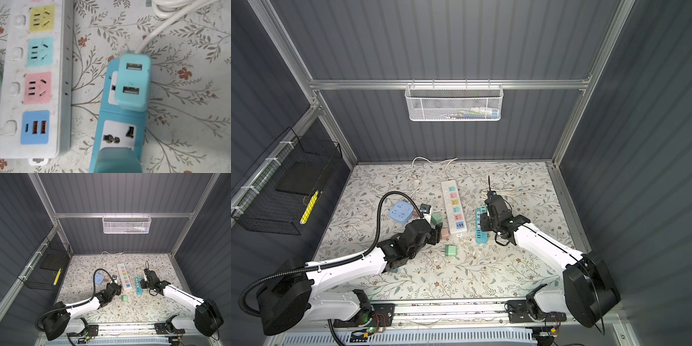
Of the long teal plastic power strip at x=121, y=115 and the spot at pixel x=60, y=14, the one in front from the camera's view is the long teal plastic power strip at x=121, y=115.
Looking through the camera, the spot at pixel x=203, y=96 is about 18.9 centimeters away.
Along the camera's viewing axis, the spot at pixel x=34, y=101 is 19.4 centimeters out.
